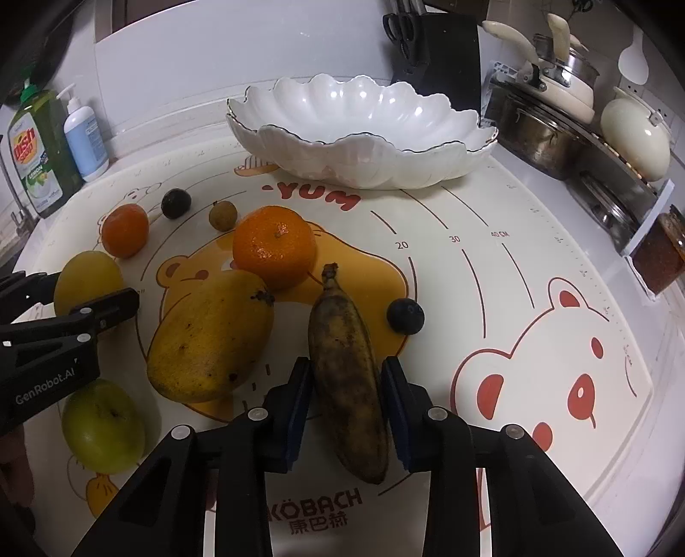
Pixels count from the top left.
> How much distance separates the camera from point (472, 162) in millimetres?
186mm.
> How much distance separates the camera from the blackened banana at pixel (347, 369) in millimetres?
106mm.
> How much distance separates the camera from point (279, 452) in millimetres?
66mm.
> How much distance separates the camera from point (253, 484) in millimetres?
49mm.
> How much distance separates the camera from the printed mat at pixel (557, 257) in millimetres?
207mm.
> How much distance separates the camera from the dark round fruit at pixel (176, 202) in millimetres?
181mm.
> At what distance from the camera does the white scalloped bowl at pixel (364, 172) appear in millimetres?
174mm.
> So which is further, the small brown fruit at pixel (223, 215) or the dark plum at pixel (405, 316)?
The small brown fruit.
